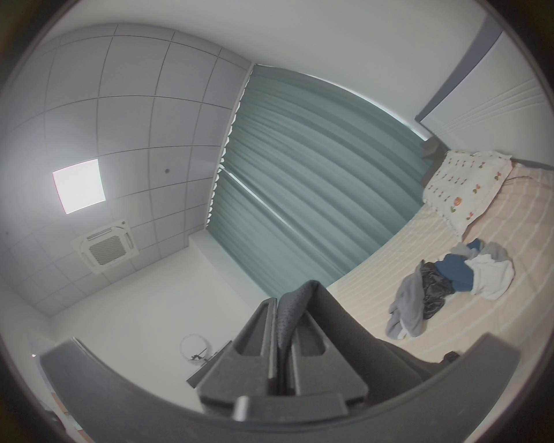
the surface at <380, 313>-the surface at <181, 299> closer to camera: The surface at <380, 313>.
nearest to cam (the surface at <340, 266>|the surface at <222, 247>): The surface at <340, 266>.
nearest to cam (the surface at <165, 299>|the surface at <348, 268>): The surface at <348, 268>.
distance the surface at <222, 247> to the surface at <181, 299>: 1.39 metres.
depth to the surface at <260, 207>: 2.22 metres.
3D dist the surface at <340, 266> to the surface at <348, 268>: 0.10 metres.
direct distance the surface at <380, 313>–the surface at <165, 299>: 3.29 metres.
